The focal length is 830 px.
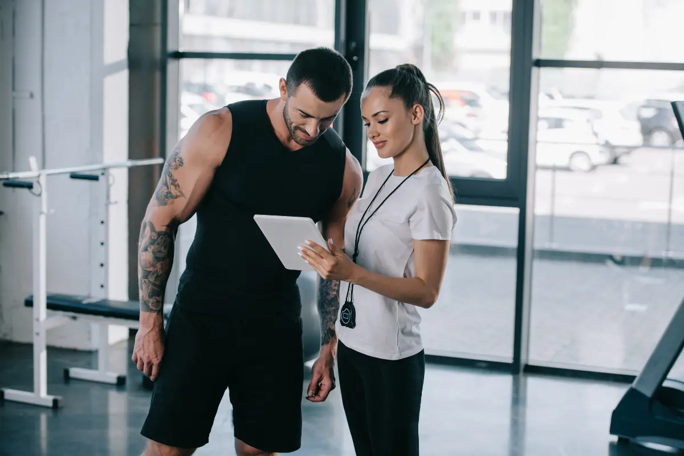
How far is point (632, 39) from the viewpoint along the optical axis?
4191 mm

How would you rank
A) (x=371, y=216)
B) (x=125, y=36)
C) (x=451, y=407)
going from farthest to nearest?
(x=125, y=36)
(x=451, y=407)
(x=371, y=216)

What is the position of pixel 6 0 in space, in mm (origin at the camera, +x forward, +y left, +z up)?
(4496, 1824, 1239)

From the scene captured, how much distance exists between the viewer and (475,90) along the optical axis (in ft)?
14.6

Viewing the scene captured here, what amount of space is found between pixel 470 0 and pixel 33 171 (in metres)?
2.36

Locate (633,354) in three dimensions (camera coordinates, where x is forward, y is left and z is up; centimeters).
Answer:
(441, -156, -67)

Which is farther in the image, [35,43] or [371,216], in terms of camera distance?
[35,43]

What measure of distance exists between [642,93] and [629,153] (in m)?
0.31

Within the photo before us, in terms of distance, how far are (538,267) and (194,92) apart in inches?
88.5

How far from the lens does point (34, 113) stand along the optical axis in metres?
4.55

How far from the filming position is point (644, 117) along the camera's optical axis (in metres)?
4.23

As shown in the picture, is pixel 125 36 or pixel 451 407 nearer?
pixel 451 407

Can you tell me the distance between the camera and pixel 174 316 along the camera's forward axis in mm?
2184

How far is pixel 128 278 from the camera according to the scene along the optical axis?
4809 millimetres

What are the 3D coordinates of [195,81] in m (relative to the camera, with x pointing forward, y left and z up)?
(4.91, 0.87, 0.87)

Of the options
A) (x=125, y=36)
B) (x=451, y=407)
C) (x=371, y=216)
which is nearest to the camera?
(x=371, y=216)

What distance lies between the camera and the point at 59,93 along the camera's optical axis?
453cm

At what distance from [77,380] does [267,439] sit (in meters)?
2.24

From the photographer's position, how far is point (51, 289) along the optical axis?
4691 millimetres

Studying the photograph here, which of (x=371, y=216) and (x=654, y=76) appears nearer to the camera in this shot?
(x=371, y=216)

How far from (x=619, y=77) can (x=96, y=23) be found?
9.10 feet

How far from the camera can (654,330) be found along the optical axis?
172 inches

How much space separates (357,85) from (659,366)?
215cm
